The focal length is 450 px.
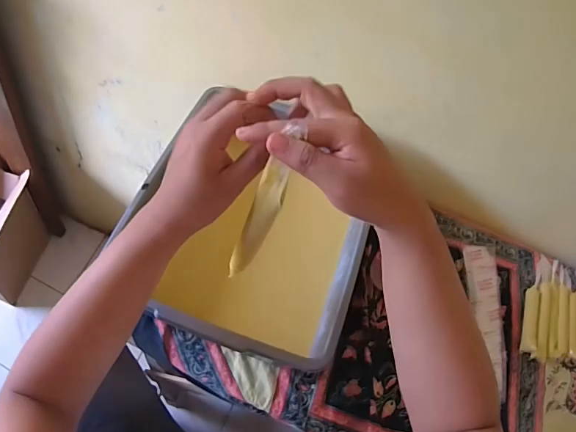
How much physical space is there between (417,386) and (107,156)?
0.954 metres

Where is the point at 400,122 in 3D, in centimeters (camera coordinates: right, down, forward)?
(18.3, -14.9, 70.4)

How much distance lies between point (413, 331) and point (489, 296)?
0.390m

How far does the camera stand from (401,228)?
0.370 meters

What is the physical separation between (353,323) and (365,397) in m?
0.119

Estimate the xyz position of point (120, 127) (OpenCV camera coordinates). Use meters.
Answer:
(-0.391, -0.206, 0.990)

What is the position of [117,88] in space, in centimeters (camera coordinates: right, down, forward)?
(-36.2, -27.4, 88.9)

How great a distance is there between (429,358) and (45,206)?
51.52 inches

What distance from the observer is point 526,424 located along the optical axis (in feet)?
2.005

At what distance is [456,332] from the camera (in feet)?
1.249

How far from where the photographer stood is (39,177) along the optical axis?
1256 millimetres

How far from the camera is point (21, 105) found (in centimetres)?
104.8

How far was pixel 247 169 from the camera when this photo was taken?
1.293 feet

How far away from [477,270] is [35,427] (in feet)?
2.287

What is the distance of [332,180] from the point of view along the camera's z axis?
1.132ft

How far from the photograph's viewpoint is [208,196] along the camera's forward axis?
0.395 meters

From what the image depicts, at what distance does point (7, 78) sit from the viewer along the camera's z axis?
3.214ft

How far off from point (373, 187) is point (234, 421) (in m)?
1.145

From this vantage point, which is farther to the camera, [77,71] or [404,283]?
[77,71]
